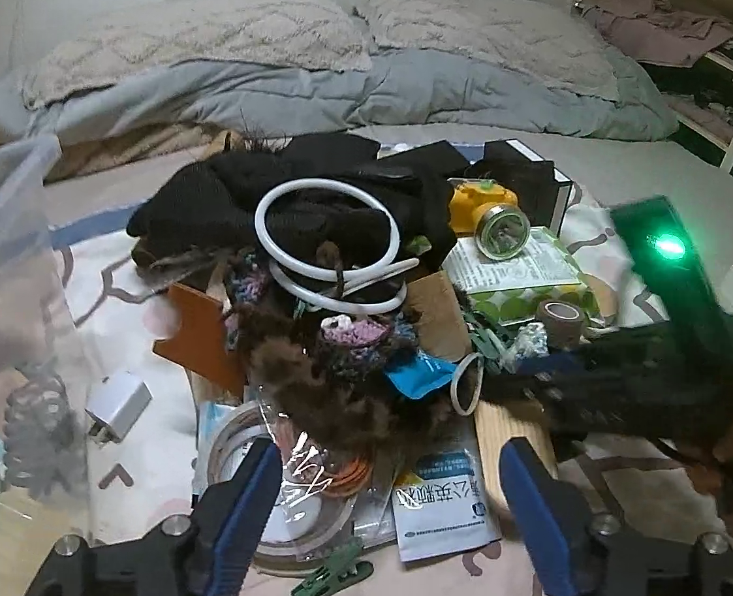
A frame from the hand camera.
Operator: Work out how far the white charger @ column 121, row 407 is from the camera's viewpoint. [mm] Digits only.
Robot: 248
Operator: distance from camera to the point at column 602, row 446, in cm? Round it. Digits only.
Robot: 25
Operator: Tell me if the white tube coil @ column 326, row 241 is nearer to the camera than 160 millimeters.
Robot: no
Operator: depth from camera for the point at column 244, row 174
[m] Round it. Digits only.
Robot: 0.28
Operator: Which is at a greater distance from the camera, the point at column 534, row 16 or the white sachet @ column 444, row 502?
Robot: point at column 534, row 16
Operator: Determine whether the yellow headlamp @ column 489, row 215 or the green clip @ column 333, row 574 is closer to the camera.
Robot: green clip
